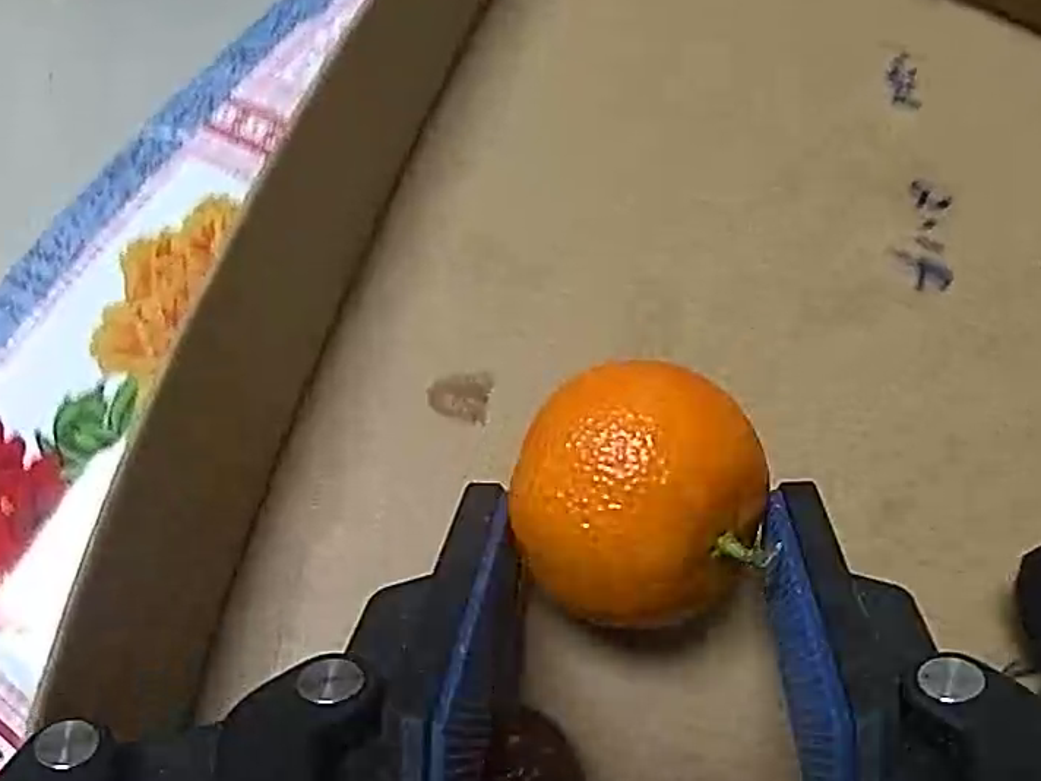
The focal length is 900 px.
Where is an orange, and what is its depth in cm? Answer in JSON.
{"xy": [642, 511], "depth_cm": 10.5}
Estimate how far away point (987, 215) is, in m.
0.188
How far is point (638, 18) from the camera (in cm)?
20.0
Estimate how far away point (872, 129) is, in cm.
19.4
